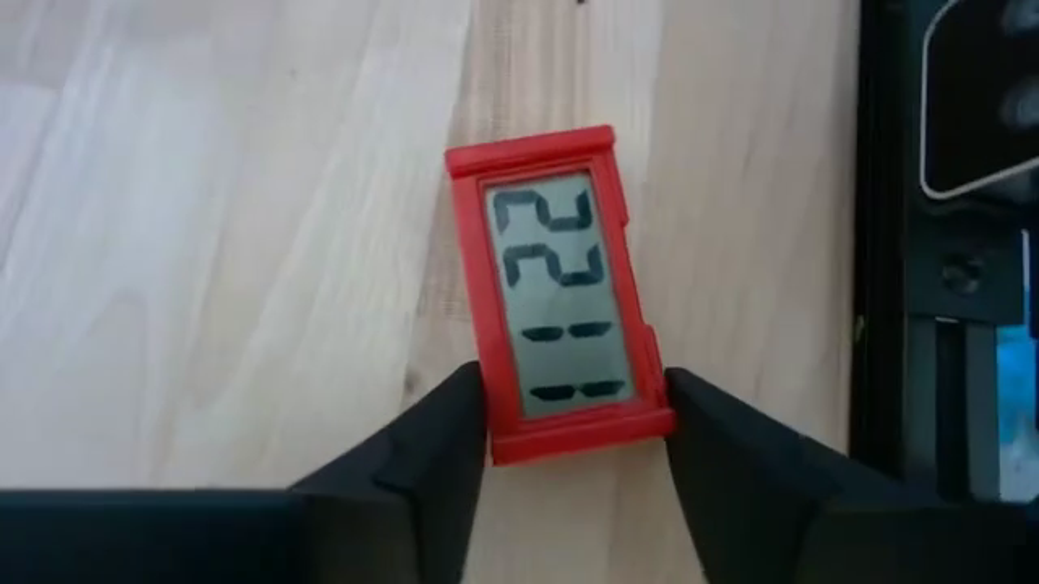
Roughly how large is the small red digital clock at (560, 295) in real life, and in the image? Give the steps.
Real size ≈ 5.7 cm
Opposite edges: (536, 137), (585, 448)
Apparent size = √((585 - 536)² + (448 - 137)²) = 315 px
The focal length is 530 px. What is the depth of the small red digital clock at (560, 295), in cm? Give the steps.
Distance = focal length × real size / apparent size = 530 × 5.7 / 315 = 9.6 cm
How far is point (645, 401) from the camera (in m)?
0.094
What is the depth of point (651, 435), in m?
0.092
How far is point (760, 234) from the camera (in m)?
0.110
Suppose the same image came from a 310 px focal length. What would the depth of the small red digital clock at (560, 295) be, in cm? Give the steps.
Distance = focal length × real size / apparent size = 310 × 5.7 / 315 = 5.6 cm
